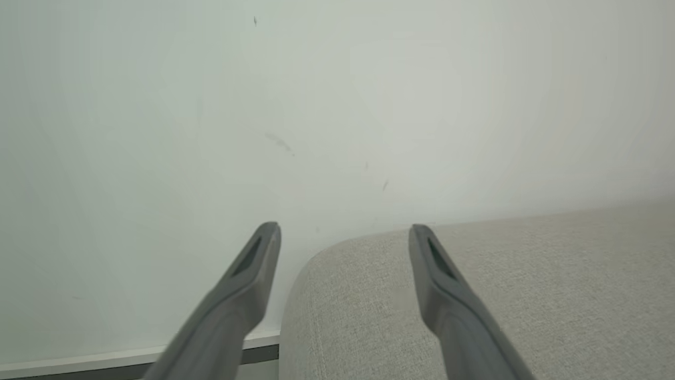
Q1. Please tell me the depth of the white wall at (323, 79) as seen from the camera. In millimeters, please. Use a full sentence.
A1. Along the camera's viewing axis, the white wall at (323, 79) is 463 mm out.

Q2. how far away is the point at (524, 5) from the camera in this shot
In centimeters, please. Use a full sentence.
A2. The camera sees the point at (524, 5) at a depth of 46.6 cm.

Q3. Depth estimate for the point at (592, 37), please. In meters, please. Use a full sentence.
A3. The point at (592, 37) is at a depth of 0.494 m.

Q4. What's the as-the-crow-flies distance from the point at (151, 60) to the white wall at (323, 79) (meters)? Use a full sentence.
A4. The 3D distance between the point at (151, 60) and the white wall at (323, 79) comes to 0.218 m.

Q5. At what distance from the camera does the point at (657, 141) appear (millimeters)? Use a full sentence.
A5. The range from the camera to the point at (657, 141) is 583 mm.

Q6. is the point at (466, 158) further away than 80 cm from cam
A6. No

